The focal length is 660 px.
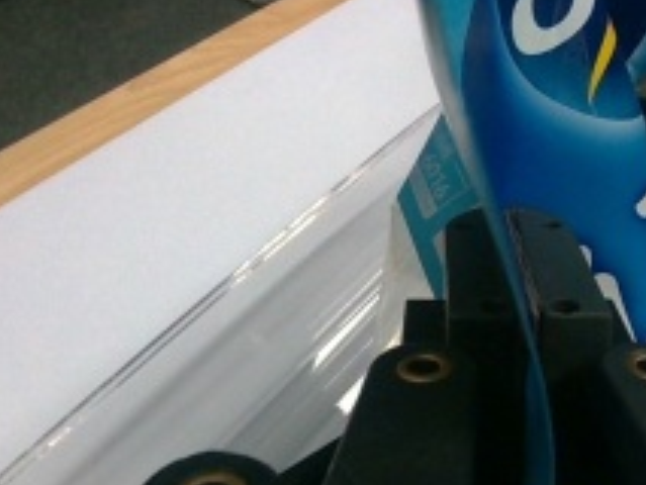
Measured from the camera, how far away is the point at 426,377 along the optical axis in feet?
0.234

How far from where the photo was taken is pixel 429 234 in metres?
0.137

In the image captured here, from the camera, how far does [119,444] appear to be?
0.282 metres

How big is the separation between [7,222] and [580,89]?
1.104ft

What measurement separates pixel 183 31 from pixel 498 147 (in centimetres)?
161.5

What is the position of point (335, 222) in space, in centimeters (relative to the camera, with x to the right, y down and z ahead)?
(0.8, -1.0, 34.8)

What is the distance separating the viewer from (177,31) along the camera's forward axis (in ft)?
5.246

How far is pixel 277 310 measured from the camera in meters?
0.316

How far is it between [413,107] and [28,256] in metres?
0.223

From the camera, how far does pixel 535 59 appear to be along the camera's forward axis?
3.93 inches

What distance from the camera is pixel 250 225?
35.2 centimetres

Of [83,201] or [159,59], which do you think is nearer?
[83,201]

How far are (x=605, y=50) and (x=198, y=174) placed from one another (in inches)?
12.04

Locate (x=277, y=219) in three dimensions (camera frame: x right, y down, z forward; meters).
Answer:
(-0.022, -0.012, 0.353)

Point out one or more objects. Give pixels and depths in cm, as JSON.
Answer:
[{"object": "bag", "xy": [586, 62], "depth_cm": 9.7}]

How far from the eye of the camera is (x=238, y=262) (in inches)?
13.26

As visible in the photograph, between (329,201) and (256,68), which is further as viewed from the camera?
(256,68)

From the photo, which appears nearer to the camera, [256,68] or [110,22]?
[256,68]
